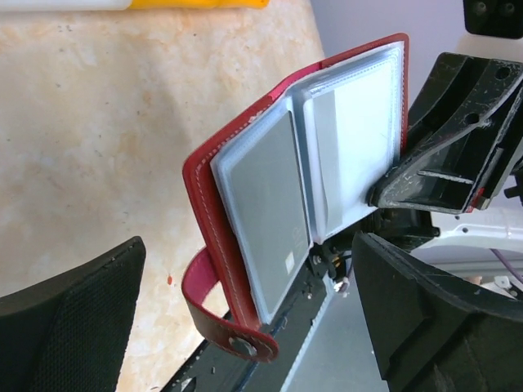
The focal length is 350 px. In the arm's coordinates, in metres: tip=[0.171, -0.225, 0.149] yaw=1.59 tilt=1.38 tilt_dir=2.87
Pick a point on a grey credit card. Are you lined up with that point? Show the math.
Grey credit card: at (269, 203)
Going straight down, the gripper lands at: (253, 241)
Error right in the image ≈ 0.003 m
Error up in the image ≈ 0.017 m
Image right, in the arm's axes = (cos(yaw), sin(yaw)) = (cos(1.59), sin(1.59)) = (-0.019, 1.000)
Image up, in the arm's axes = (-sin(yaw), cos(yaw)) = (-1.000, -0.019)
Move = error right × image right + error up × image up = 0.003 × (-0.019, 1.000) + 0.017 × (-1.000, -0.019) = (-0.017, 0.003) m
New position = tip + move = (0.171, -0.225) + (-0.017, 0.003) = (0.154, -0.222) m
Length of the move = √((-0.017)² + 0.003²) = 0.017 m
Lined up (within 0.02 m)? 0.017 < 0.02, so yes
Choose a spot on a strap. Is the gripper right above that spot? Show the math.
Strap: at (248, 337)
Going straight down, the gripper lands at: (253, 241)
Error right in the image ≈ -0.008 m
Error up in the image ≈ -0.038 m
Image right, in the arm's axes = (cos(yaw), sin(yaw)) = (cos(1.59), sin(1.59)) = (-0.019, 1.000)
Image up, in the arm's axes = (-sin(yaw), cos(yaw)) = (-1.000, -0.019)
Move = error right × image right + error up × image up = -0.008 × (-0.019, 1.000) + (-0.038) × (-1.000, -0.019) = (0.038, -0.007) m
New position = tip + move = (0.171, -0.225) + (0.038, -0.007) = (0.209, -0.232) m
Length of the move = √(0.038² + (-0.007)²) = 0.039 m
Lined up (within 0.02 m)? 0.039 ≥ 0.02, so no
